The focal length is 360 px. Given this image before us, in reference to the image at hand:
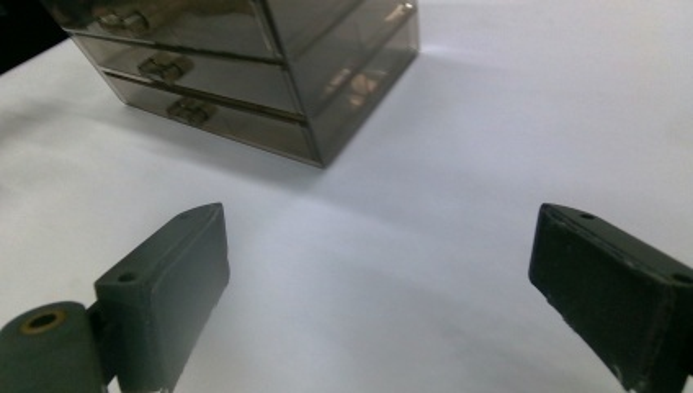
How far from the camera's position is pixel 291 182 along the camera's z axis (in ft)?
0.70

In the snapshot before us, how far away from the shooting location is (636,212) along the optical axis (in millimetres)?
155

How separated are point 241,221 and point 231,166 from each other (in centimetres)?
5.1

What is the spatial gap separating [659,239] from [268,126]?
196 millimetres

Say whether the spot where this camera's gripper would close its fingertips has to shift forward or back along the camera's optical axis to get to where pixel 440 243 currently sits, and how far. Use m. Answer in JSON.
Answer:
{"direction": "forward", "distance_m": 0.054}

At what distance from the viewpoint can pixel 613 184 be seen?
0.543ft

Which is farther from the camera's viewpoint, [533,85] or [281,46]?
[533,85]

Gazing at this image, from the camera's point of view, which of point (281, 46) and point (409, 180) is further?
point (409, 180)

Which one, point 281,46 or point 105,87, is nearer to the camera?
point 281,46

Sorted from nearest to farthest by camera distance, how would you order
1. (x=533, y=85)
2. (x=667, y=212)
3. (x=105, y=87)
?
(x=667, y=212) < (x=533, y=85) < (x=105, y=87)

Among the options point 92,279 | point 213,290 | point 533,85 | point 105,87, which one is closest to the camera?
point 213,290

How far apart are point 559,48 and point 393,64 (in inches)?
4.42

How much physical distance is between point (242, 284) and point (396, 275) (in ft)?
0.25

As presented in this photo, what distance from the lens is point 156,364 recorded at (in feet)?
0.21

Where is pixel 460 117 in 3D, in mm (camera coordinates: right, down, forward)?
(70, -48, 217)

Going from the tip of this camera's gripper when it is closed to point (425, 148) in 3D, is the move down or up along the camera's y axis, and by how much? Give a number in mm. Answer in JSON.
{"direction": "up", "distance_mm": 34}

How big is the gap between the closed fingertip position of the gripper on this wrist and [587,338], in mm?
61

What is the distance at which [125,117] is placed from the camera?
309 millimetres

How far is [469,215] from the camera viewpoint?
17.2 centimetres

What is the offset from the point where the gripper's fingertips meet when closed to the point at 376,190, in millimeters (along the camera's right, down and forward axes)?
(8, -9, 83)

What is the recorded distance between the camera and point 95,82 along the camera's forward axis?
36.9 cm

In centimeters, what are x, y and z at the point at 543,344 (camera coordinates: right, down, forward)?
(7.3, 5.5, 13.1)

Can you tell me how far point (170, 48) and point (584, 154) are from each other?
0.23 meters

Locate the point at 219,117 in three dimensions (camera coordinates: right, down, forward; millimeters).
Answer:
(-84, -53, 237)

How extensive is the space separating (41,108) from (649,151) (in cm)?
49.9

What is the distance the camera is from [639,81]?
0.20 meters

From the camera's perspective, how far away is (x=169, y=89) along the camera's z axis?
0.25 m
